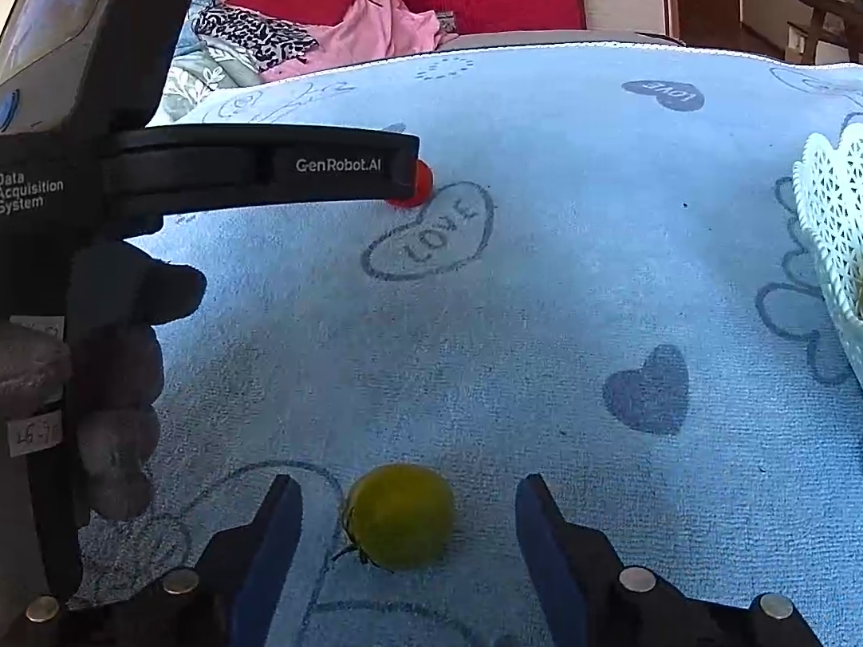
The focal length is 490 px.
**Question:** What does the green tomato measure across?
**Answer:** Around 0.030 m.

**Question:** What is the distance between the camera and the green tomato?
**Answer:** Around 0.122 m.

